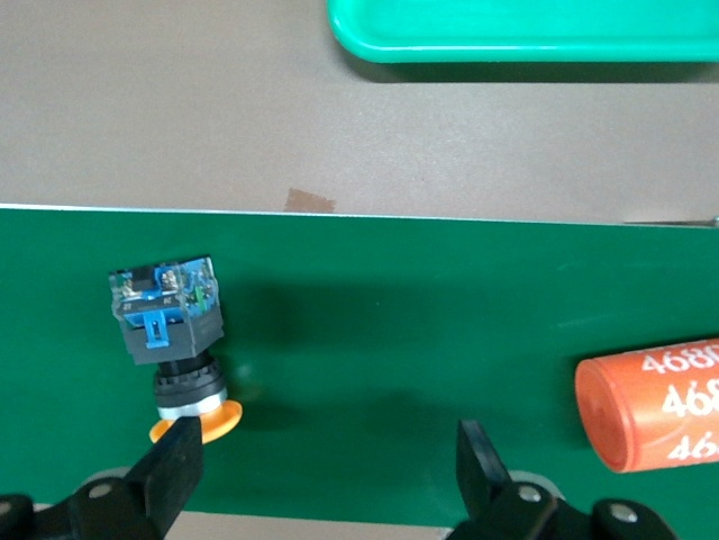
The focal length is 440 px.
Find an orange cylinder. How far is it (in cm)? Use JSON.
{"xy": [656, 401], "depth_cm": 17.0}
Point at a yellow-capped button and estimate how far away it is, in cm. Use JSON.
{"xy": [169, 321], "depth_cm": 17.7}
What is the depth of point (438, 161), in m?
0.258
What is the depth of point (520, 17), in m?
0.246
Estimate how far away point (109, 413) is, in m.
0.210
